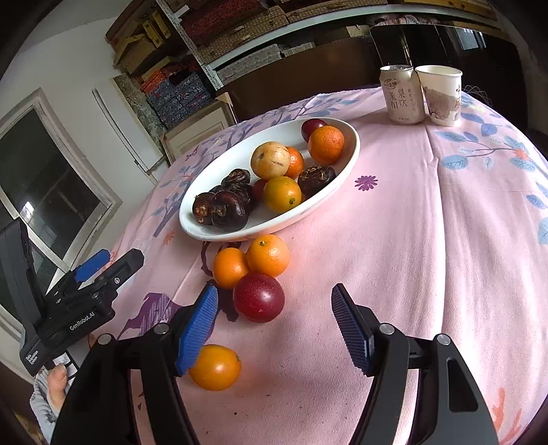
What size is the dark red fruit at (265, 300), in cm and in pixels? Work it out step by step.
Physical size ≈ 3.7 cm
Endpoints: (237, 283), (281, 311)
Size in the image = sqrt((281 - 237)^2 + (311 - 283)^2) = 52 px
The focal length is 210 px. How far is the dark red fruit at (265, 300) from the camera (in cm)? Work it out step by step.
Distance = focal length * physical size / size in the image = 210 * 3.7 / 52 = 14.9 cm
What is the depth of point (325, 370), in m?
0.114
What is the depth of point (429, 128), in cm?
21.4
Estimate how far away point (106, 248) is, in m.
1.005
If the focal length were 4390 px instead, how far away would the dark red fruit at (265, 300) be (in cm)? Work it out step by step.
Distance = focal length * physical size / size in the image = 4390 * 3.7 / 52 = 312.4 cm
